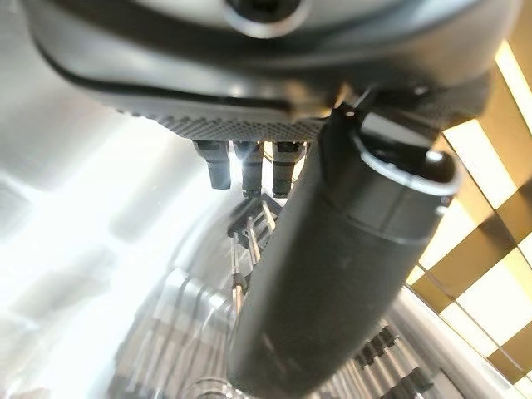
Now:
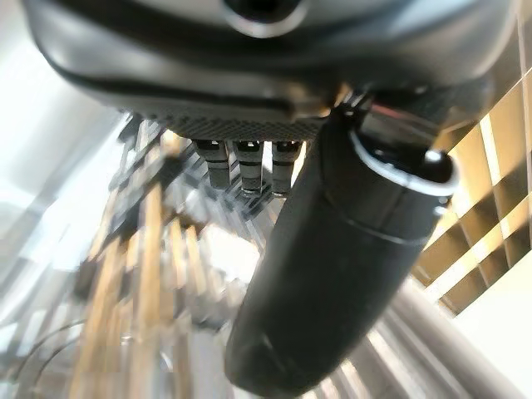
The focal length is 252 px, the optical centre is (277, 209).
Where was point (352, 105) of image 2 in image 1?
on the gripper
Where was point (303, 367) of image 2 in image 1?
on the gripper
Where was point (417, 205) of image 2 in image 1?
on the gripper
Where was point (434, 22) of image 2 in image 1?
on the gripper
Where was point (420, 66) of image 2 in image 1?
on the gripper
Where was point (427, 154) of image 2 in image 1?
on the gripper
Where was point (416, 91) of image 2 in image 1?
on the gripper
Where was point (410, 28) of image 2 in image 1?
on the gripper
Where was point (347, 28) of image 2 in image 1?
on the gripper
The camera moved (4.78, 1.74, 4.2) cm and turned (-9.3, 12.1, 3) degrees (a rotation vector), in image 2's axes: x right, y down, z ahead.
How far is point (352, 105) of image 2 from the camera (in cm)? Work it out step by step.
Match in image 1: it moves with the camera, so can't triangulate
Estimated depth ≈ 5.2 cm
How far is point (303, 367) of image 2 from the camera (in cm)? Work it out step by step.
Match in image 1: it moves with the camera, so can't triangulate
Estimated depth ≈ 7.6 cm
